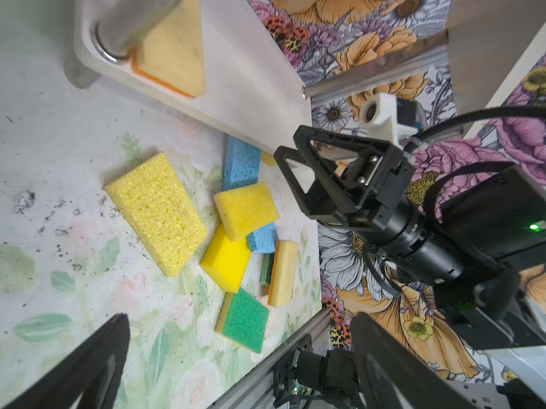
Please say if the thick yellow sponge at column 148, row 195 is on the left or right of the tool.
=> left
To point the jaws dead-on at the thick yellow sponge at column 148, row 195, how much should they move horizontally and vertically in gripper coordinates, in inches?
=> left by 4.0, down by 0.9
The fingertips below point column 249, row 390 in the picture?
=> no
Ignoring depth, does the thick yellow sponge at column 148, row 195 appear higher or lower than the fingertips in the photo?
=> higher
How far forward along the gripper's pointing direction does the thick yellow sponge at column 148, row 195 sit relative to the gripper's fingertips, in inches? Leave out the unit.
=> 6.4
